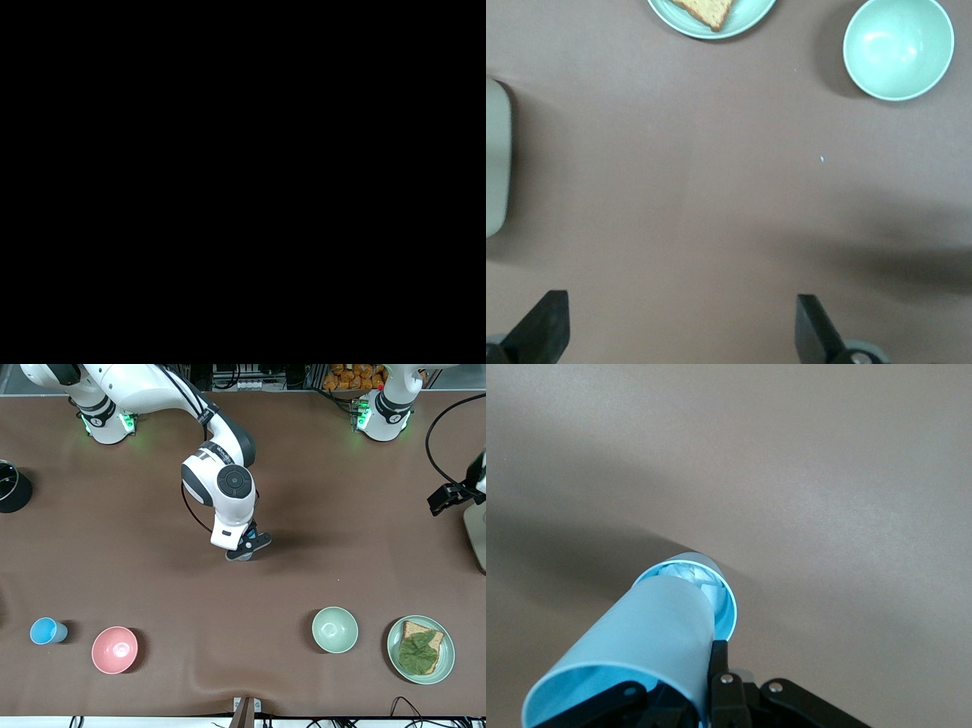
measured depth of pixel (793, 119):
561 millimeters
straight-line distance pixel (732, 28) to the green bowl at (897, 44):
224 millimeters
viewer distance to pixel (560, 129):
571 millimeters
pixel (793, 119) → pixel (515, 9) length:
442 millimeters
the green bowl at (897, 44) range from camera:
525 millimeters
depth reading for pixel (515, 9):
541 millimeters
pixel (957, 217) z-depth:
580 millimeters
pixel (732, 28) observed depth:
530 millimeters
